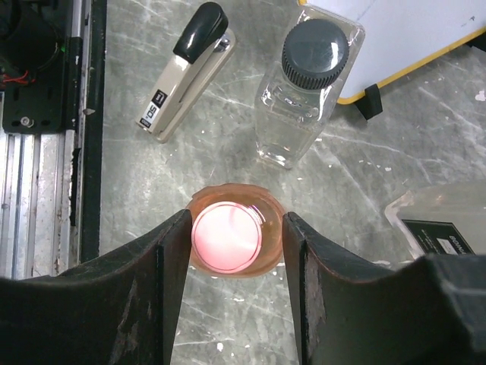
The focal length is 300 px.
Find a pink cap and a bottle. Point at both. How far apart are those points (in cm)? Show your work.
Pink cap: at (226, 230), depth ≈ 14.0 cm
Bottle: at (302, 83), depth ≈ 16.4 cm
Gap in the image plane ≈ 8.6 cm
Depth gap = 16.4 - 14.0 = 2.4 cm
Distance = √(gap in the image plane² + depth gap²) = √(8.6² + 2.4²) = 8.9 cm
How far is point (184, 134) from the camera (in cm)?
34.1
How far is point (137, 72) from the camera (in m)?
0.351
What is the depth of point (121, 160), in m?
0.341
